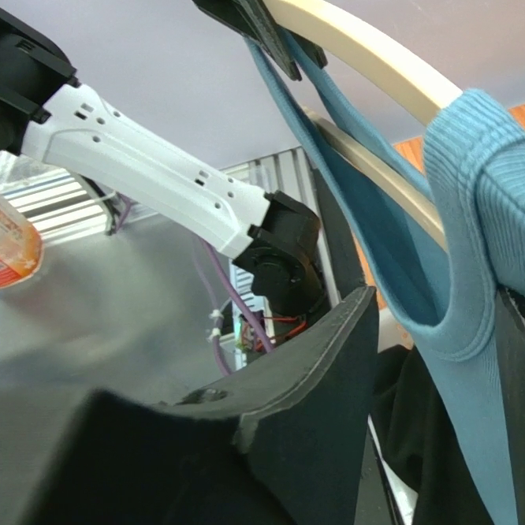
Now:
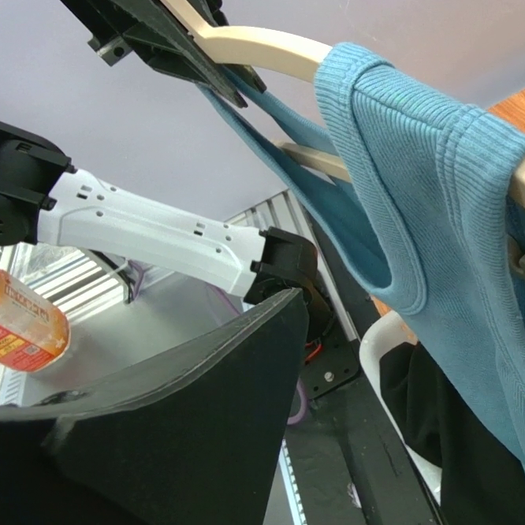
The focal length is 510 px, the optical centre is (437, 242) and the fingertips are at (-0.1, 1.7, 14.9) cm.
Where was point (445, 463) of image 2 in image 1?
[424, 491]
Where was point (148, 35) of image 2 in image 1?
out of view
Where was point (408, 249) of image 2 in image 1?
[486, 295]
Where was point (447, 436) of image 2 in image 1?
[431, 462]
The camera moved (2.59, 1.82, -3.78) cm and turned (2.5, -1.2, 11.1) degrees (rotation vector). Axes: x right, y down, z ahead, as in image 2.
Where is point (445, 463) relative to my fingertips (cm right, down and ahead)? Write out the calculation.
Same point in image 1: (424, 491)
Lens distortion: small
Without the rotation = (424, 491) rotated by (-2.5, 1.2, -11.1) degrees = (486, 516)
Parallax in y = 516 - 463 = 53 px
Pixels from centre = 516 - 242 = 274 px
Depth = (focal length * move down - pixels from centre * move ahead) / parallax = (510 * 1.82 - 274 * (-3.78)) / 53 = (928.2 - (-1035.72)) / 53 = 1963.92 / 53 = 37.1 cm
Right of the camera = (x - centre x) * depth / focal length = (445 - 437) * 37.1 / 510 = 0.6 cm
Down from the camera = (y - centre y) * depth / focal length = (463 - 242) * 37.1 / 510 = 16.1 cm
From the fingertips = (right, down, depth) - fingertips = (0.6, 16.1, 37.1) - (-0.1, 1.7, 14.9) = (0.7, 14.4, 22.2) cm
Between the fingers? no
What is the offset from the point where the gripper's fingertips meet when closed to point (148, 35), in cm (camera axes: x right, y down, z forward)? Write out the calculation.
Same point in image 1: out of view, so can't triangulate
Depth by eye ~ 27.3 cm
Right of the camera ~ -15.7 cm
Down from the camera ~ -11.3 cm
From the fingertips = (right, down, depth) - fingertips = (-15.7, -11.3, 27.3) - (-0.1, 1.7, 14.9) = (-15.6, -13.0, 12.4) cm
Between the fingers? no
